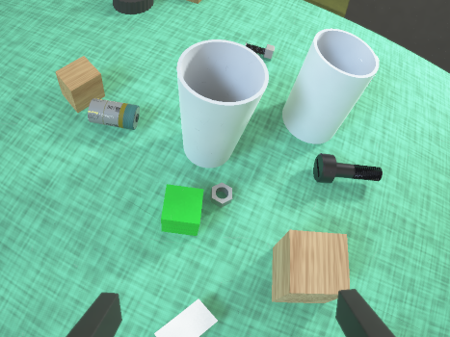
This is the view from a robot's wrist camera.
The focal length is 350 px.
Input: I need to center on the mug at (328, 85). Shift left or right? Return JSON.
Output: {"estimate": "right"}
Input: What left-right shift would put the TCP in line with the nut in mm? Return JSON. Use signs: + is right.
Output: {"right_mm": -6}
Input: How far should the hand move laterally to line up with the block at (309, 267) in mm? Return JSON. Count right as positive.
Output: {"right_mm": 64}
